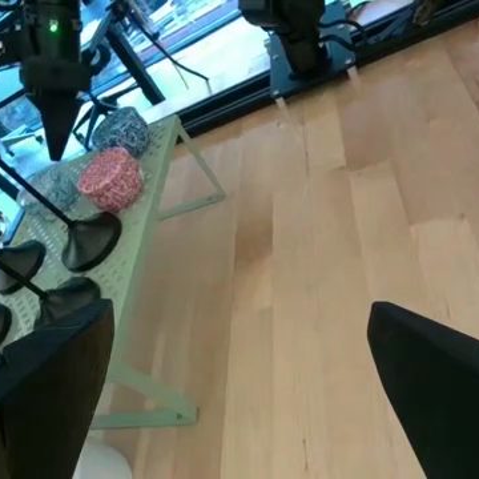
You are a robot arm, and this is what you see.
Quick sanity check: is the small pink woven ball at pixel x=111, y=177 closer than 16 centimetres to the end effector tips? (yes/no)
no

